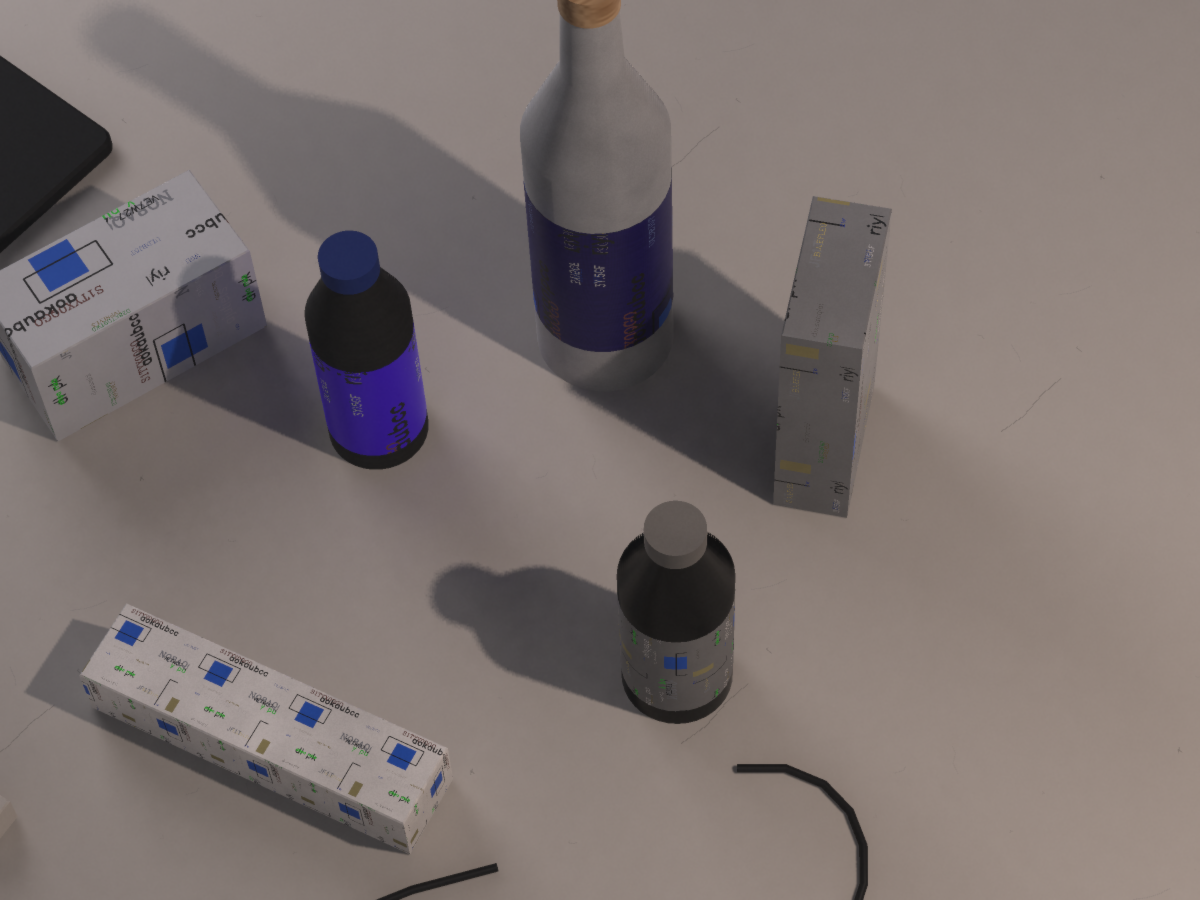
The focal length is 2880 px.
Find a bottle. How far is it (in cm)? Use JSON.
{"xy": [365, 355], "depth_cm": 146.2}
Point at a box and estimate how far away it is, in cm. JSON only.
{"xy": [830, 355], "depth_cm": 140.3}
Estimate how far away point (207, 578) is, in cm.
152.8
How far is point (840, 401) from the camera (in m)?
1.437
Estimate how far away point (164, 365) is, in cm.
157.8
